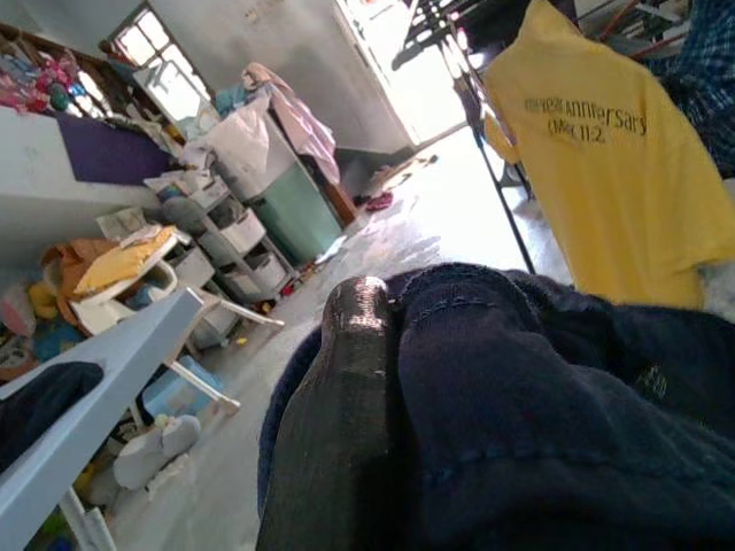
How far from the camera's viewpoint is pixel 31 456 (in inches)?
22.22

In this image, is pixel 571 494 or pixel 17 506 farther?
pixel 17 506

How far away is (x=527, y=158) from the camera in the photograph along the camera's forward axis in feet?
2.95

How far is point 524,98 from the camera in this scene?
826 millimetres

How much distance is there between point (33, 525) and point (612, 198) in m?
0.88

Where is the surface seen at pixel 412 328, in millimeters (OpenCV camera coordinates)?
(6, 8, 71)

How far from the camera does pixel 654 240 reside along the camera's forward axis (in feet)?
2.33

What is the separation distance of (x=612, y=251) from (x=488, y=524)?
33.45 inches

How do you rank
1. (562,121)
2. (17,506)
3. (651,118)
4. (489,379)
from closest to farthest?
(489,379) → (17,506) → (651,118) → (562,121)

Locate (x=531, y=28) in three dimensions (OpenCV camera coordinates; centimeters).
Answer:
(24.9, -38.6, 72.7)

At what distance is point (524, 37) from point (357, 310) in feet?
2.67

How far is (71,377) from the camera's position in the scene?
0.66 meters

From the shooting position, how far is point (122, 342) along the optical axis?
0.77 metres

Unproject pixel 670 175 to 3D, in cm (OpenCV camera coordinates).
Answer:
(42.1, -14.0, 65.6)

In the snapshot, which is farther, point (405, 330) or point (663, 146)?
point (663, 146)

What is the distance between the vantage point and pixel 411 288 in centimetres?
8.4

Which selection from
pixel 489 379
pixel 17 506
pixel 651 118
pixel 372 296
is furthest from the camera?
pixel 651 118

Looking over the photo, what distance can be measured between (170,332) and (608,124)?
0.76 metres

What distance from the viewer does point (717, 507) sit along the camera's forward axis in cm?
6.0

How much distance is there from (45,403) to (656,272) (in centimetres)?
91.9

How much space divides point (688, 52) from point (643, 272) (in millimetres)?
329

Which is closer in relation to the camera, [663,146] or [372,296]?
[372,296]

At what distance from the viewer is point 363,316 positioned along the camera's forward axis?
0.08 meters
